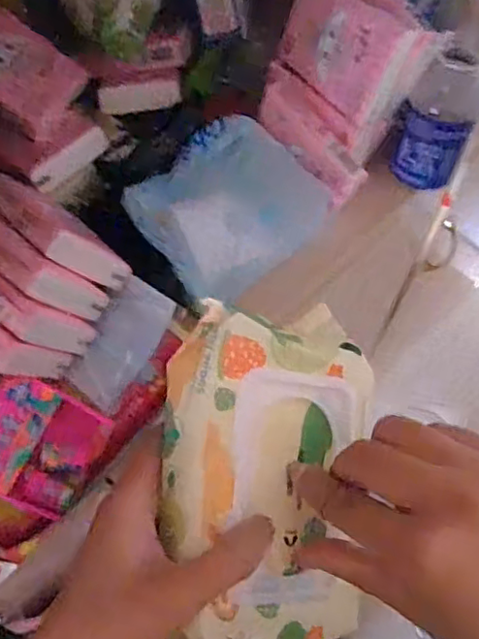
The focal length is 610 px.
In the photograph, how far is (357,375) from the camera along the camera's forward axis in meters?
0.278

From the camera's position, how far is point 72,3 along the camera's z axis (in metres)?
0.485

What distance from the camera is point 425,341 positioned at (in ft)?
4.649

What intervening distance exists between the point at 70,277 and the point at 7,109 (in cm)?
16.4

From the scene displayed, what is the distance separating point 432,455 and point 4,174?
38.4 centimetres

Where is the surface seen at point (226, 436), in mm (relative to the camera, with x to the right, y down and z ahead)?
(-5, 48, 242)

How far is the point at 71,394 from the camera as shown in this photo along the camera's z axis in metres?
0.421

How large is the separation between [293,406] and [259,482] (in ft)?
0.116

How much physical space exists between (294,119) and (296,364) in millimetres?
291

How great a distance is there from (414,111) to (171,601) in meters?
0.414

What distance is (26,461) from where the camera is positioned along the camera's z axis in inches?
15.74

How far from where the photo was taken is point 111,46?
49.7cm

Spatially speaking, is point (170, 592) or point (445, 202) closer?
point (170, 592)

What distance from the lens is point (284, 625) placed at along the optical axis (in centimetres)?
24.1

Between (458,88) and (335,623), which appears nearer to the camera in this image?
(335,623)

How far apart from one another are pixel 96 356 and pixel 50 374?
3.7cm

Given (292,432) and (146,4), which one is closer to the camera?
(292,432)

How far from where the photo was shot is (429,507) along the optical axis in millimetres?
192

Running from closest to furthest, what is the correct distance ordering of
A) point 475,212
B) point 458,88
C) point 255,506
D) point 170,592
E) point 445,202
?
point 170,592, point 255,506, point 458,88, point 445,202, point 475,212

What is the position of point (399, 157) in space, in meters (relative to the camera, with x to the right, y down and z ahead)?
(0.132, -0.132, 0.525)

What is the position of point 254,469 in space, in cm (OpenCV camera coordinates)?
(0.6, 6.2, 24.5)

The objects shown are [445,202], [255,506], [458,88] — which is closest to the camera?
[255,506]

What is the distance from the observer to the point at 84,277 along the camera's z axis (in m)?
0.417
